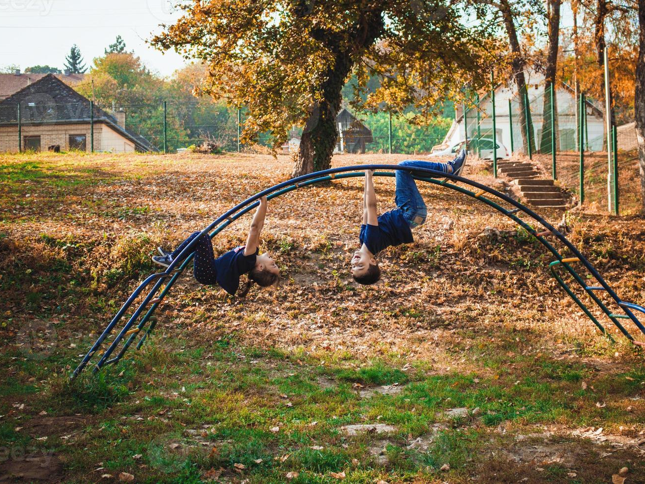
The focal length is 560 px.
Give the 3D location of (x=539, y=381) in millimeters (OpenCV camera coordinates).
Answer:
(2743, 1765, 6984)

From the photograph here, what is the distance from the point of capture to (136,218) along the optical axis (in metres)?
12.8

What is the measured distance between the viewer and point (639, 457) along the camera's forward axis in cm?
473

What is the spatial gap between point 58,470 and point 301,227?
825cm

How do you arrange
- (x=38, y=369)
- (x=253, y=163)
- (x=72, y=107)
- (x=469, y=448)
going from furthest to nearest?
(x=72, y=107) > (x=253, y=163) > (x=38, y=369) > (x=469, y=448)

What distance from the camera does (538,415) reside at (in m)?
5.82

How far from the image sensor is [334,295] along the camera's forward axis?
10318 mm

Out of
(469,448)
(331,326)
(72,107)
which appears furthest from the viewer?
(72,107)

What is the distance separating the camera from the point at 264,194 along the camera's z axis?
5802 millimetres

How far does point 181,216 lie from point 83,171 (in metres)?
7.36

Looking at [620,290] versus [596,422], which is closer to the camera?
[596,422]

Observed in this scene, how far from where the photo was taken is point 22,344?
8.40 metres

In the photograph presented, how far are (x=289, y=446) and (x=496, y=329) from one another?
199 inches

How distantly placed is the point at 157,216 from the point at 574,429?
404 inches

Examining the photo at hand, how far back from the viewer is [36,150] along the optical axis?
2874 cm

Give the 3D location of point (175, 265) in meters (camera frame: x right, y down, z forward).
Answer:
(-1.64, 0.26, 6.25)

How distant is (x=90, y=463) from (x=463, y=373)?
4.72 metres

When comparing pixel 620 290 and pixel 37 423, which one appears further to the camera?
pixel 620 290

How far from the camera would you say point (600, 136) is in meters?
40.4

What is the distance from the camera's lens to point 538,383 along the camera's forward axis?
22.7 feet

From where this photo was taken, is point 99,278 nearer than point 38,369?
No

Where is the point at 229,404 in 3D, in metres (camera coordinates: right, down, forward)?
(-1.05, 1.83, 6.31)

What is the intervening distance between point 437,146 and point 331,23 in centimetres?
2304
